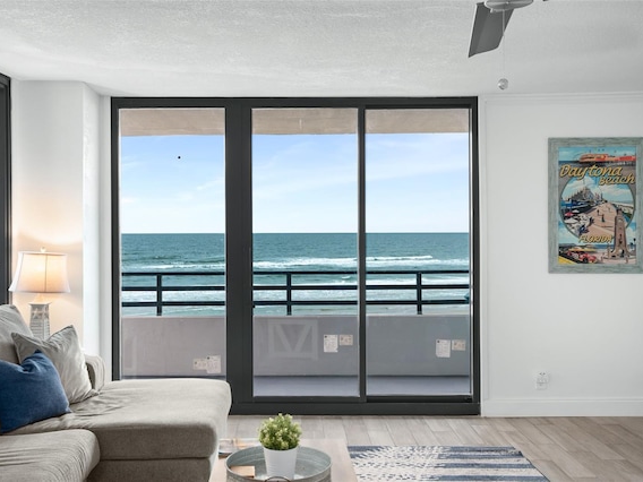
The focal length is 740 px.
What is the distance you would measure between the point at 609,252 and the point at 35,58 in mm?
4271

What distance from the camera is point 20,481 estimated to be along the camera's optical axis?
2.72m

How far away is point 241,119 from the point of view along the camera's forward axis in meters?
5.69

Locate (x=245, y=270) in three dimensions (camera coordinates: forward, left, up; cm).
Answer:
(568, 59, -23)

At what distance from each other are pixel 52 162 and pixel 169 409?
7.33 ft

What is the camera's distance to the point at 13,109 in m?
5.01

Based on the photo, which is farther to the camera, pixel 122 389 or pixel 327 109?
pixel 327 109

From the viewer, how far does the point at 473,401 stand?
18.8 ft

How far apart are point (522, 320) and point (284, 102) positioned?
2.48 metres

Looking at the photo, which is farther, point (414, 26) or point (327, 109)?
point (327, 109)

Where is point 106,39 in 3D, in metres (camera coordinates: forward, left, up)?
(4.03, 1.18, 1.12)

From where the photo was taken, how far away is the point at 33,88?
509cm

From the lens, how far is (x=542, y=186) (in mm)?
5659

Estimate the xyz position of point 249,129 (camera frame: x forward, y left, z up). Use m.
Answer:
(5.70, 0.56, 0.87)

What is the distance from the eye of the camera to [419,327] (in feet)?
19.2

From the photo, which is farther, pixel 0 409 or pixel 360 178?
pixel 360 178

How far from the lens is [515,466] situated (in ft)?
14.4

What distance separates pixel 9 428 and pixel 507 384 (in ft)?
12.1

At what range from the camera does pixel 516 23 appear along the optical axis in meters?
3.79

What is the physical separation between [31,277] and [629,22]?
149 inches

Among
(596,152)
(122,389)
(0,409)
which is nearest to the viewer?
(0,409)

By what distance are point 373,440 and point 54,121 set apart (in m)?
3.11

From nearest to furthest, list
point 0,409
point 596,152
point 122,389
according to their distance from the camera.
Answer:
point 0,409 < point 122,389 < point 596,152
